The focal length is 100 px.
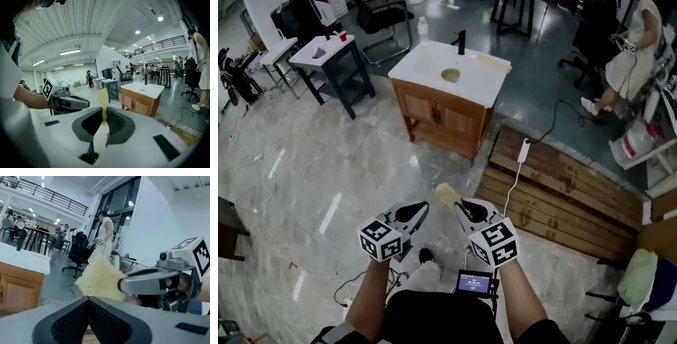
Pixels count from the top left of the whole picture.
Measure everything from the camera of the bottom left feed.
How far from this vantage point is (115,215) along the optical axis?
13.643 ft

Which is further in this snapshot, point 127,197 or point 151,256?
point 127,197

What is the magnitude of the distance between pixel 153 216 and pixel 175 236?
0.859 metres

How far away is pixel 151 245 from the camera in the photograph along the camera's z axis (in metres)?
2.270

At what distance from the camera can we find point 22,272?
0.490 m

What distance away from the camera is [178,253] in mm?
199

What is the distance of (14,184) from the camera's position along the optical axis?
3.436 meters

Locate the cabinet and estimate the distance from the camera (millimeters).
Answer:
[6,280], 437 millimeters

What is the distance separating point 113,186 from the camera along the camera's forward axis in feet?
15.021

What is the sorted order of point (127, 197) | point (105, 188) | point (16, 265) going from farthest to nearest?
point (105, 188), point (127, 197), point (16, 265)

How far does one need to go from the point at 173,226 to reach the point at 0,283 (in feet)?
9.053

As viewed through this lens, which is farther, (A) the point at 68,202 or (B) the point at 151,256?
(A) the point at 68,202

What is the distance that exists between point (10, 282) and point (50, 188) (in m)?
7.124

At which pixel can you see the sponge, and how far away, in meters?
[99,278], 0.171 meters

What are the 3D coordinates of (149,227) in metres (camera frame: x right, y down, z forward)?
(1.171, -0.808, 2.386)

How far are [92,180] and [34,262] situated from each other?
6825 mm

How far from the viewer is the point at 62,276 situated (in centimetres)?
193.6

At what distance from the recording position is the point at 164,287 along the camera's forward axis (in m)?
0.162

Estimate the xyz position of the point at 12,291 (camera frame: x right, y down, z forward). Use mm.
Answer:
(-604, 230, 473)
